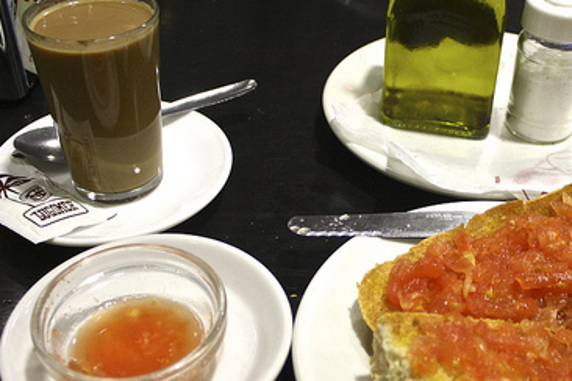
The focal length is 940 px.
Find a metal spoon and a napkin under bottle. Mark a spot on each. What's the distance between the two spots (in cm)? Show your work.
Metal spoon: at (52, 145), depth ≈ 52.2 cm
Napkin under bottle: at (524, 169), depth ≈ 55.8 cm
Gap across the image ≈ 26.6 cm
Depth gap = 55.8 - 52.2 = 3.6 cm
Total distance = √(gap across the image² + depth gap²) = √(26.6² + 3.6²) = 26.8 cm
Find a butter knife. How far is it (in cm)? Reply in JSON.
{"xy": [454, 219], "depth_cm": 48.3}
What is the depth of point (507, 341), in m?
0.394
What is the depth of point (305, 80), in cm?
64.4
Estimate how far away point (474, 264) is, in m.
0.441
